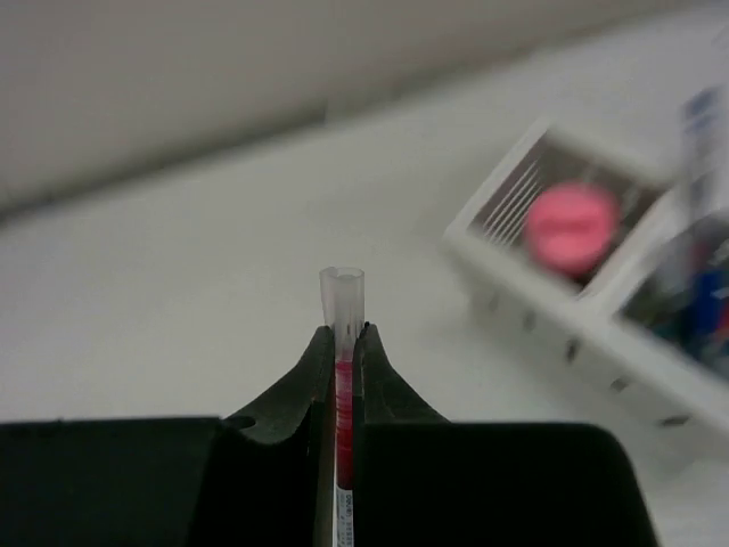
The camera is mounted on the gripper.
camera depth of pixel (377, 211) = 45.0 centimeters
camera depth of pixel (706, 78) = 37.3 centimeters
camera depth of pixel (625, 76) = 40.1 centimeters
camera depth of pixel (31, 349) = 56.9 centimeters
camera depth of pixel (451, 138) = 44.8 centimeters
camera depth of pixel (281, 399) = 8.7 centimeters
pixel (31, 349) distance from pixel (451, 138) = 57.6 centimeters
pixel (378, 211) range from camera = 45.0 centimeters
